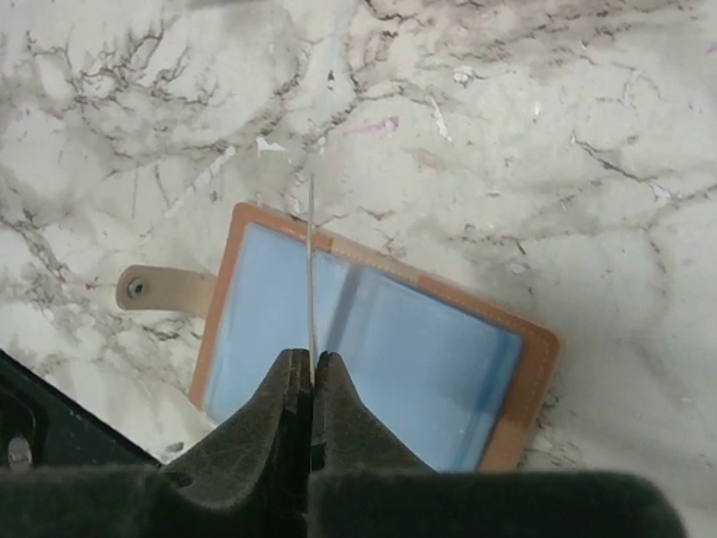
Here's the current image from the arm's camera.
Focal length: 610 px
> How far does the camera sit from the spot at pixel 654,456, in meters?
0.187 meters
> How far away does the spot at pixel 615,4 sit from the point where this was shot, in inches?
7.8 inches
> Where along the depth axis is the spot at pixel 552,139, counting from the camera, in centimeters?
20.7 centimeters
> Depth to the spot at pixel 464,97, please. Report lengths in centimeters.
22.6 centimeters
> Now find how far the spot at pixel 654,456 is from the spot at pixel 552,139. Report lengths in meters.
0.107 meters
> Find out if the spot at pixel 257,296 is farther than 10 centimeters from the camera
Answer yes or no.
yes
